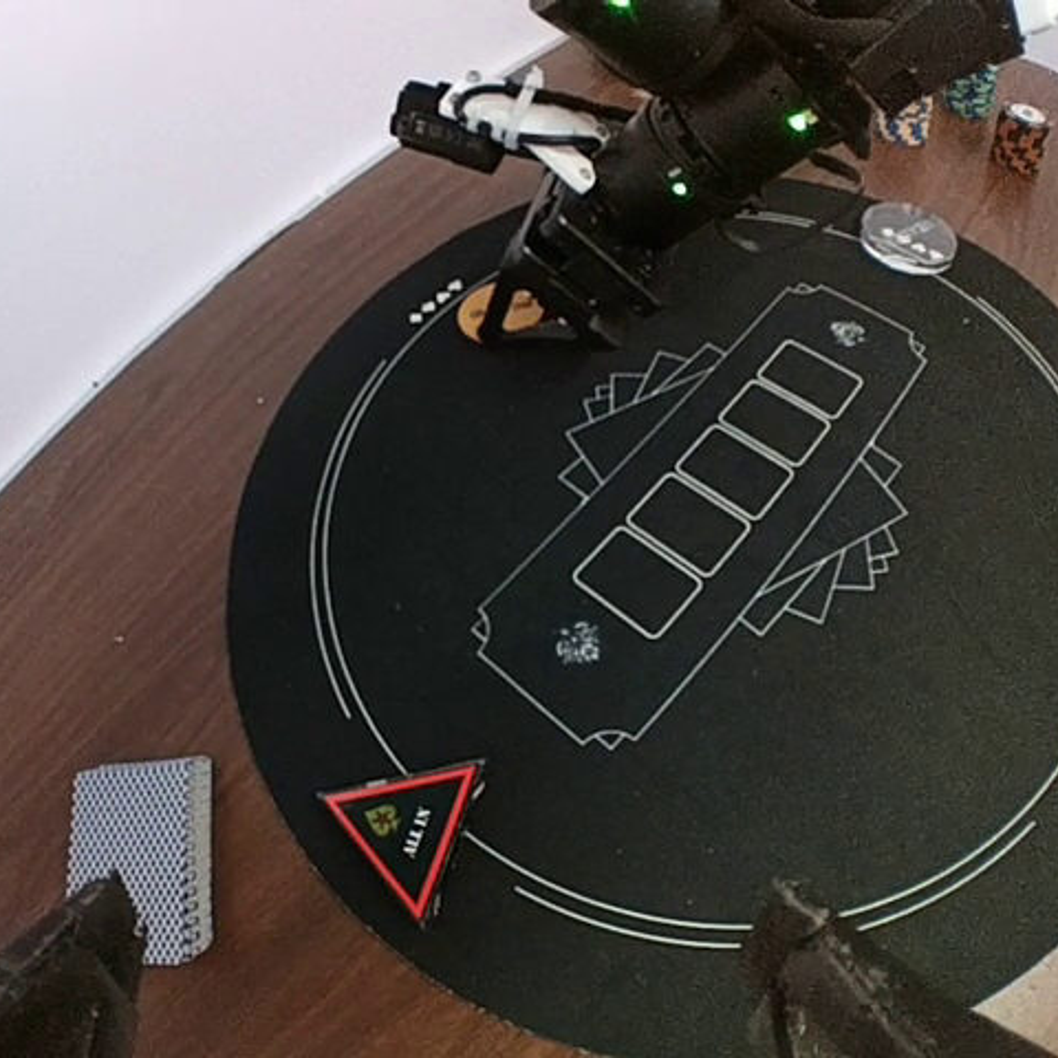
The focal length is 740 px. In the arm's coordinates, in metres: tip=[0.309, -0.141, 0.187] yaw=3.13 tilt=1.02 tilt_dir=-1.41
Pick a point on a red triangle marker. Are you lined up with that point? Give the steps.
Red triangle marker: at (402, 821)
Going straight down, the gripper lands at: (570, 956)
Offset right in the picture ≈ -0.061 m
Offset up in the picture ≈ 0.053 m
Picture right, in the arm's axes = (cos(yaw), sin(yaw)) = (cos(3.13), sin(3.13)) = (-1.000, 0.012)
Picture up, in the arm's axes = (-sin(yaw), cos(yaw)) = (-0.012, -1.000)
Move = offset right × picture right + offset up × picture up = -0.061 × (-1.000, 0.012) + 0.053 × (-0.012, -1.000) = (0.060, -0.054) m
Goal = tip + move = (0.309, -0.141) + (0.060, -0.054) = (0.369, -0.195) m
Length of the move = √(0.060² + (-0.054)²) = 0.081 m
Lined up (within 0.02 m)? 0.081 ≥ 0.02, so no
